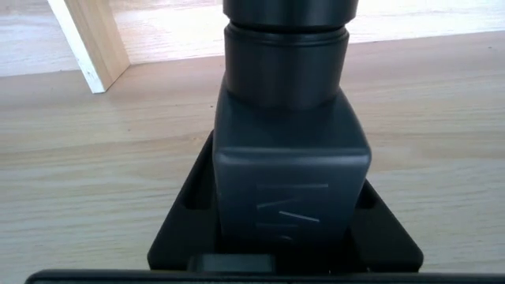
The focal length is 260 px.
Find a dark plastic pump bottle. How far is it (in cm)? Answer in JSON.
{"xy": [292, 155], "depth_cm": 6.0}
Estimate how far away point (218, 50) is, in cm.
42.3
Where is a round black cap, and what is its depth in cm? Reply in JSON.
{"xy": [265, 14], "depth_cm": 5.8}
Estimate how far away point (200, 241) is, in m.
0.070
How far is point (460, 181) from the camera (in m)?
0.176
